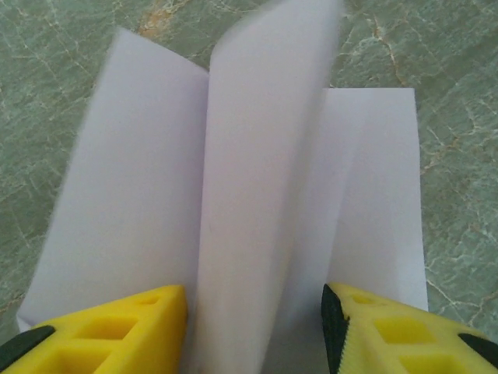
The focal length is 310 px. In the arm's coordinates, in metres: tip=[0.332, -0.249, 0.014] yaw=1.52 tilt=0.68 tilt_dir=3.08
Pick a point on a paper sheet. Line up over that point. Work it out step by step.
Paper sheet: at (123, 237)
Where the gripper would land: (249, 301)
Error right in the picture ≈ -0.042 m
Error up in the picture ≈ 0.020 m
Picture right, in the arm's axes = (cos(yaw), sin(yaw)) = (cos(1.52), sin(1.52)) = (0.051, 0.999)
Picture up, in the arm's axes = (-sin(yaw), cos(yaw)) = (-0.999, 0.051)
Move = error right * picture right + error up * picture up = -0.042 * (0.051, 0.999) + 0.020 * (-0.999, 0.051) = (-0.022, -0.041) m
Goal = tip + move = (0.332, -0.249) + (-0.022, -0.041) = (0.310, -0.290) m
Length of the move = sqrt((-0.022)^2 + (-0.041)^2) = 0.047 m
Lined up before the move (within 0.02 m)? 0.047 >= 0.02, so no
